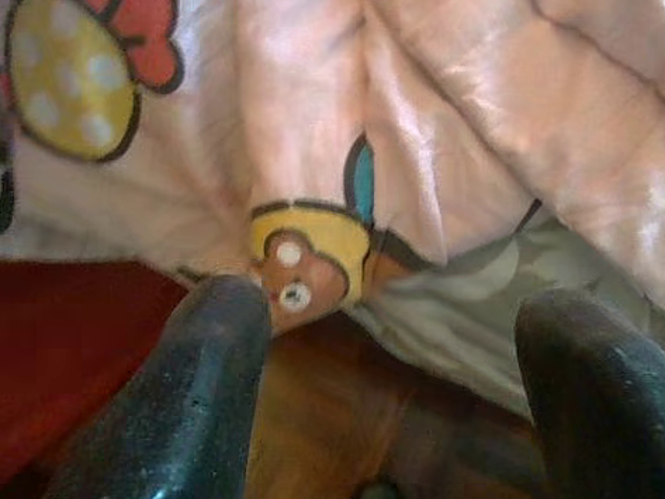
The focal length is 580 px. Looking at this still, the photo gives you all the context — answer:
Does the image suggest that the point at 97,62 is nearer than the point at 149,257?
Yes

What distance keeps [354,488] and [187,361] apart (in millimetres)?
601

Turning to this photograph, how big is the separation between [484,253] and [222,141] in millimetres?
125

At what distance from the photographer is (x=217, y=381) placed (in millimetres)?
66

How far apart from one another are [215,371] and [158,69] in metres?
0.184

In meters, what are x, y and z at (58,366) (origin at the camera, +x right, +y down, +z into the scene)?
(-0.234, 0.100, 0.482)

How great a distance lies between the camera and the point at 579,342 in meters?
0.076

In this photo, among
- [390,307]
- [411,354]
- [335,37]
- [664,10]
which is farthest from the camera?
[411,354]

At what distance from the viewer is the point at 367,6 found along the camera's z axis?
0.212m

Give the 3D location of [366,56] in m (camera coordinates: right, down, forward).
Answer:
(0.012, -0.071, 0.213)

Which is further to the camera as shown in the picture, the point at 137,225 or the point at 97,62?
the point at 137,225

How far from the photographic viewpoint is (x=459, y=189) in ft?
0.721

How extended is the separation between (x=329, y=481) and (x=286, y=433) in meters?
0.072

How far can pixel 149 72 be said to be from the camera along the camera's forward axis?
223 millimetres

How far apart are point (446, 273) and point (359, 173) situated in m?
0.084

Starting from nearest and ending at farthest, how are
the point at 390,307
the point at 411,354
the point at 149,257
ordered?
the point at 149,257 → the point at 390,307 → the point at 411,354

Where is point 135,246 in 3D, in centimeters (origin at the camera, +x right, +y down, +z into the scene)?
(-9.5, -0.1, 27.6)

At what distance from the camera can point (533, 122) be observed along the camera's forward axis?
20.5cm

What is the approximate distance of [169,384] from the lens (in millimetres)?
64

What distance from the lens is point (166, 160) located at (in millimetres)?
237

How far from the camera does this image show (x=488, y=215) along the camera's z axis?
8.83 inches

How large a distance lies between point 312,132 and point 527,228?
9.8 centimetres

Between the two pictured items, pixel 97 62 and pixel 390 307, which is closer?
pixel 97 62
